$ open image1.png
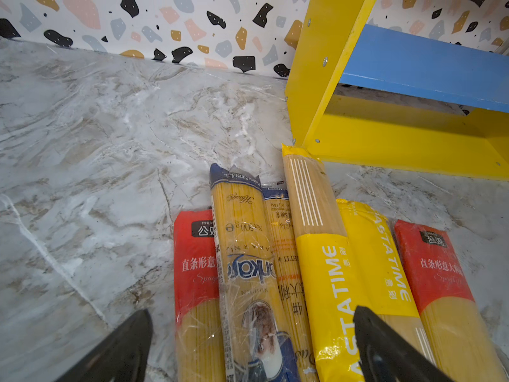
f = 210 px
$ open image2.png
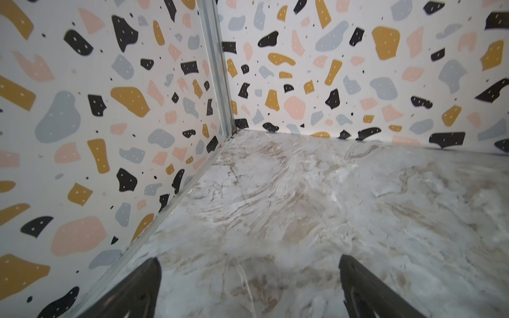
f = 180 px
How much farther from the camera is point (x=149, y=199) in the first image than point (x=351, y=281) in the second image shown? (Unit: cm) 21.3cm
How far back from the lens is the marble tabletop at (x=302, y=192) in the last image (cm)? About 31.6cm
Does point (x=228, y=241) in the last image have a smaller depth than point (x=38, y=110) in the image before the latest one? Yes
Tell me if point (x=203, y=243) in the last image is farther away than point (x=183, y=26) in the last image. No
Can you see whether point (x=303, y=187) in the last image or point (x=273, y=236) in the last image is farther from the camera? Point (x=303, y=187) in the last image
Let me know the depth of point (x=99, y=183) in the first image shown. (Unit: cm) About 29.4cm
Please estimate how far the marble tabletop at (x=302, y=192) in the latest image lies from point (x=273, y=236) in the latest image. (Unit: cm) About 10.0cm
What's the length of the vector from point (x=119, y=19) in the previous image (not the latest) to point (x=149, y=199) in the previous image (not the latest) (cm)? About 40.2cm
